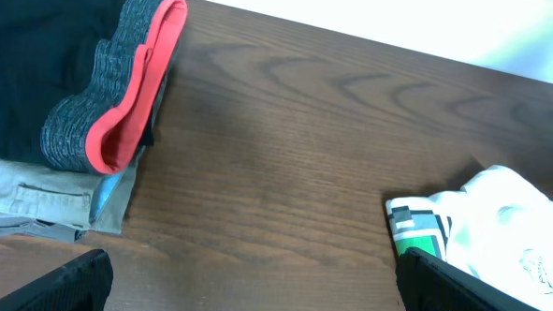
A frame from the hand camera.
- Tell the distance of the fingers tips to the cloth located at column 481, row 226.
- about 377 mm
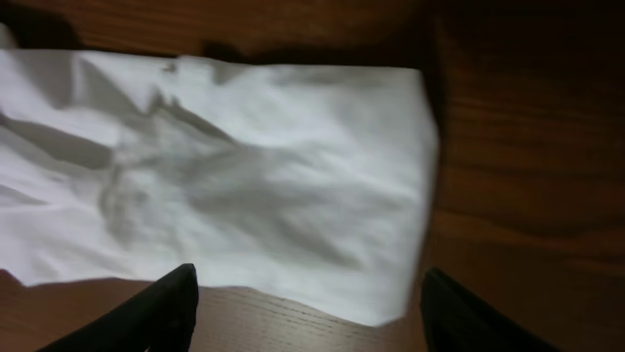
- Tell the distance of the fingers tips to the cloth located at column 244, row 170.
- about 124 mm
